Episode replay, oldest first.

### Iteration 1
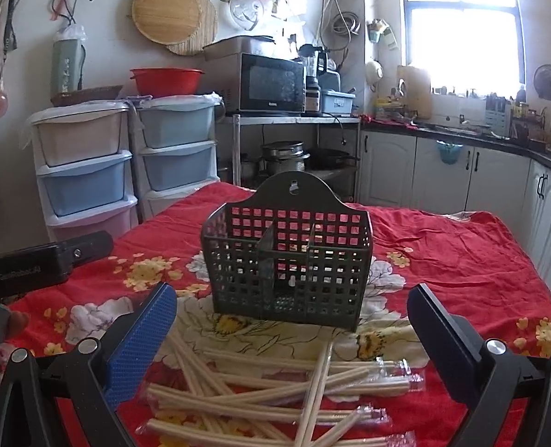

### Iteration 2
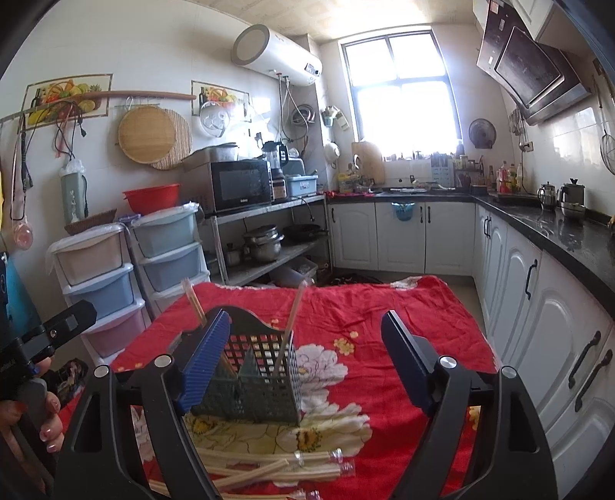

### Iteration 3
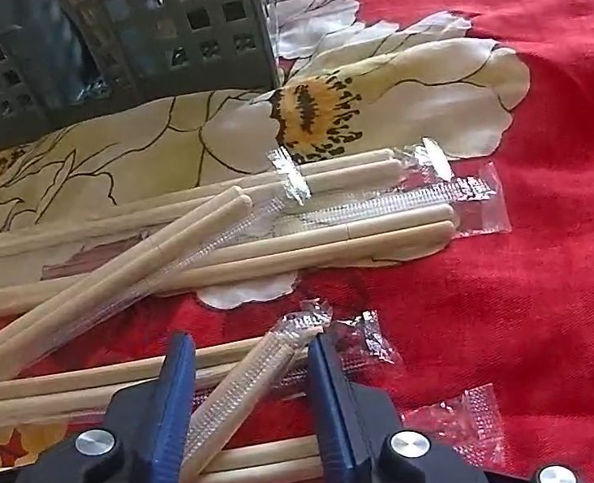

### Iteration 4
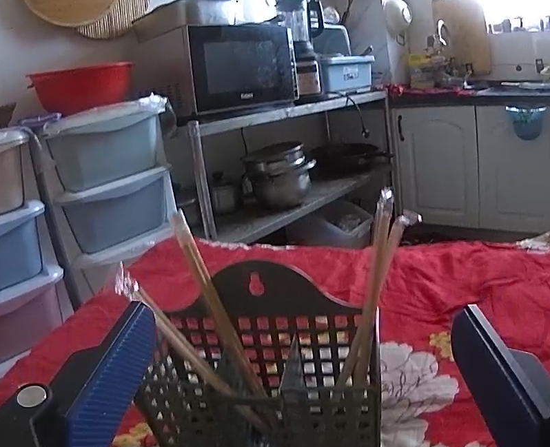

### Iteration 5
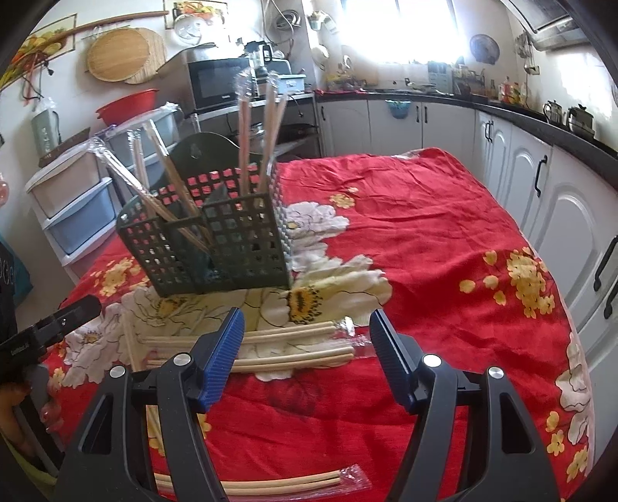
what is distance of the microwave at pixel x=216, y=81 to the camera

About 0.852 metres from the camera.

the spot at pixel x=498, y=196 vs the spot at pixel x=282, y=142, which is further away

The spot at pixel x=282, y=142 is the more distant one.

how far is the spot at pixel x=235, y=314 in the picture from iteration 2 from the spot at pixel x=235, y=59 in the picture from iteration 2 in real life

roughly 2.029 metres

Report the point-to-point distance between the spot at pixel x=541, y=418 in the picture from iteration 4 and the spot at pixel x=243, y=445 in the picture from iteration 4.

It comes to 0.259 metres.

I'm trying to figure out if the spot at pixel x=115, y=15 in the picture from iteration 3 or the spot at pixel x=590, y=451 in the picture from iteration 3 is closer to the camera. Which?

Going with the spot at pixel x=590, y=451 in the picture from iteration 3.

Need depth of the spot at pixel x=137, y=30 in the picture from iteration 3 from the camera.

About 0.175 metres.

